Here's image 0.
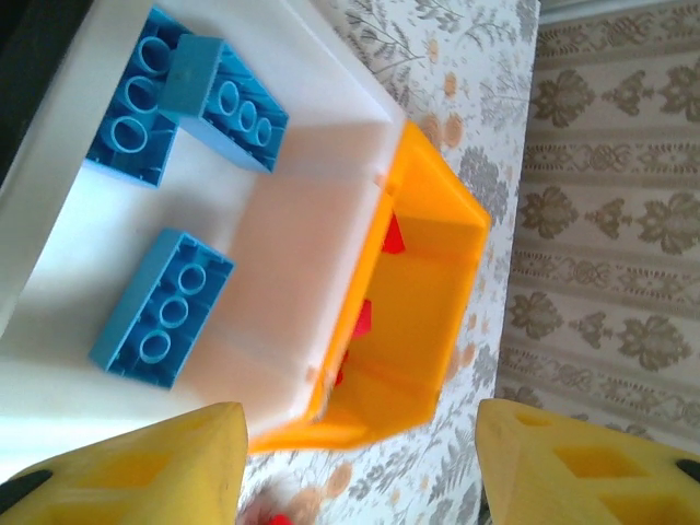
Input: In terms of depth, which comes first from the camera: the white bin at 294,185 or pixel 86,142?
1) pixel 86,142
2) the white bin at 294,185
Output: 1
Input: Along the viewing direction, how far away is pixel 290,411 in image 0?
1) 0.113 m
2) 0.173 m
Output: 2
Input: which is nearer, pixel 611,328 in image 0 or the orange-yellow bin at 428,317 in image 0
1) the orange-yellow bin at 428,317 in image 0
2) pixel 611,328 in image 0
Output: 1
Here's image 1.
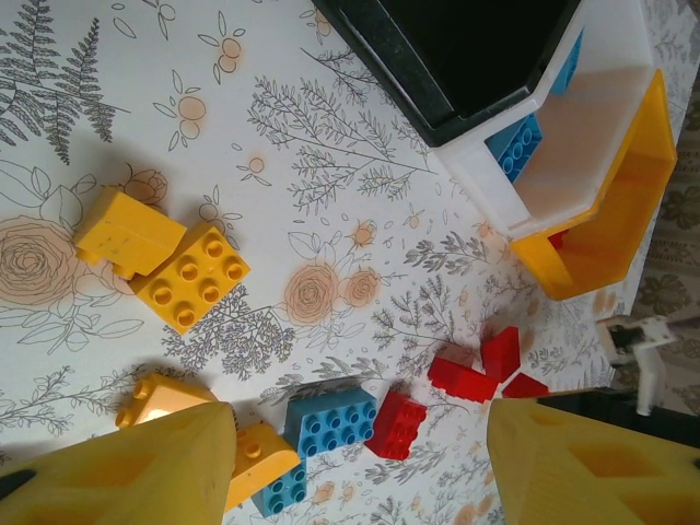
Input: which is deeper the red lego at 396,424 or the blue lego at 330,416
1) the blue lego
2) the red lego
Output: 2
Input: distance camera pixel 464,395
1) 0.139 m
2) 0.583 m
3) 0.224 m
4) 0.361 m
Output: 4
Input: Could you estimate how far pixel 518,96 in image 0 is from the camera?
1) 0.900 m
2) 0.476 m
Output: 2
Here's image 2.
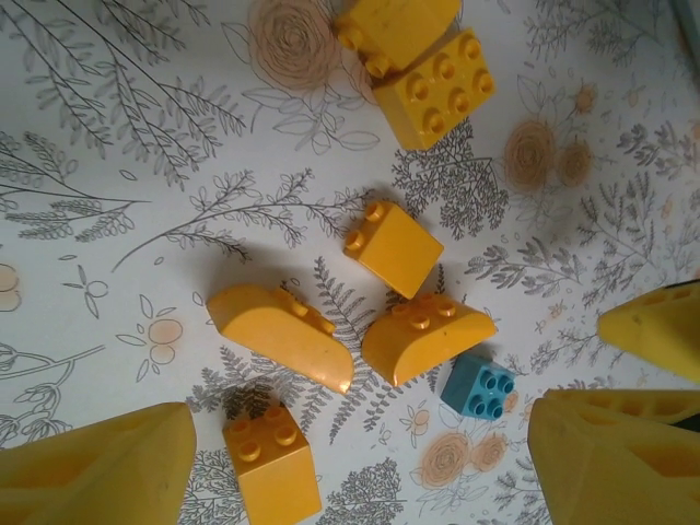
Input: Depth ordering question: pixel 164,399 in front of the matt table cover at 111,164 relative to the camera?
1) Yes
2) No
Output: 2
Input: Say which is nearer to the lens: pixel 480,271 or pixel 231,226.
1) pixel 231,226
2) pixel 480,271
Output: 1
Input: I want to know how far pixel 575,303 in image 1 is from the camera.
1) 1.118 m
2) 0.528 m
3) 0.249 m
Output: 2
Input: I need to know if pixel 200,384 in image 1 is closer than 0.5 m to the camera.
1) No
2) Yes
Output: 2
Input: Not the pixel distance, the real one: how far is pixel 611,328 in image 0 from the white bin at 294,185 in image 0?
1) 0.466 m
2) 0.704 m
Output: 1
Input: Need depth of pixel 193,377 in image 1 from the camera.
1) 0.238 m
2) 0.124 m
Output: 1
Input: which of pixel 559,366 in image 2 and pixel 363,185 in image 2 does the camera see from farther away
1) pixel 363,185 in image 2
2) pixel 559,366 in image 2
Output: 2
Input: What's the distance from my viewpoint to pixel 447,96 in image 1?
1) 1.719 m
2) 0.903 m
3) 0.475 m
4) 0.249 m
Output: 4
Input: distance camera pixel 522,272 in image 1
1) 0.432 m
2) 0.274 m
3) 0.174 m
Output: 1
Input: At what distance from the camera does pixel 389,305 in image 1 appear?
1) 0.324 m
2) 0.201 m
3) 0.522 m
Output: 1
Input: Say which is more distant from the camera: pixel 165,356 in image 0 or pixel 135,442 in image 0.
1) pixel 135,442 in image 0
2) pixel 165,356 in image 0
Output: 2
